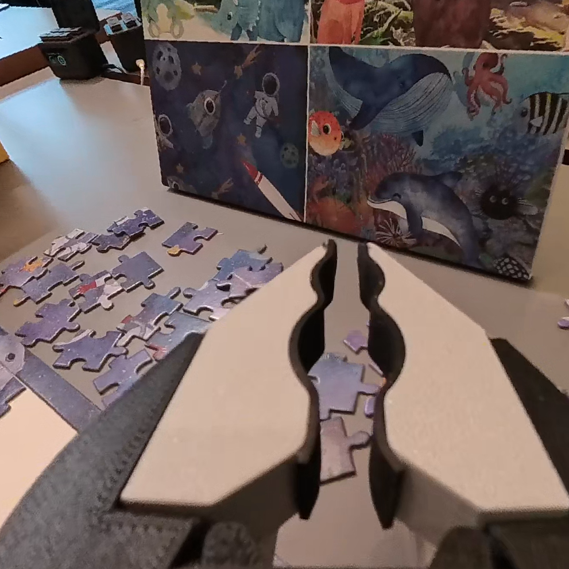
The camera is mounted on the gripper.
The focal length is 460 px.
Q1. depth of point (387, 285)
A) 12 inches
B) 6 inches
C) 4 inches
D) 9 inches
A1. C

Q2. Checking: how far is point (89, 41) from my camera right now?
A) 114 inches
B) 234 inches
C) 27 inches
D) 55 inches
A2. C

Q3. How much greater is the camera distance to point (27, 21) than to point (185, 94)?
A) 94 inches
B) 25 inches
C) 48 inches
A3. B

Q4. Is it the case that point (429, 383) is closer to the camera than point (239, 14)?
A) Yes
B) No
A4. A

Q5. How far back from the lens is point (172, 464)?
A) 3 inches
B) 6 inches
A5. A

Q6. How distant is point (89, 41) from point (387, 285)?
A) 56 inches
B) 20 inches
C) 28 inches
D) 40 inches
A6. C

